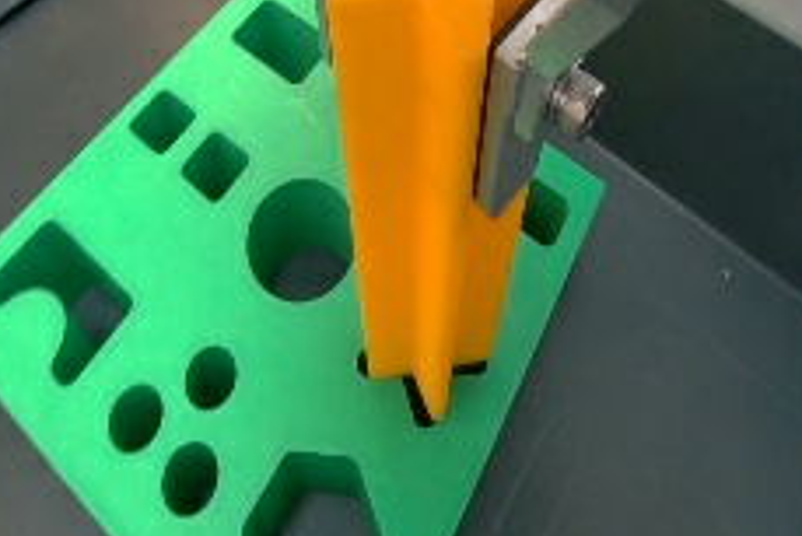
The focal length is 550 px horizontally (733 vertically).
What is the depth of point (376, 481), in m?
0.216
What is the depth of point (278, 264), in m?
0.308
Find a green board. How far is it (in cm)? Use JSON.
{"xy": [148, 320], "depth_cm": 24.1}
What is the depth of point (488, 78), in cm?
11.9
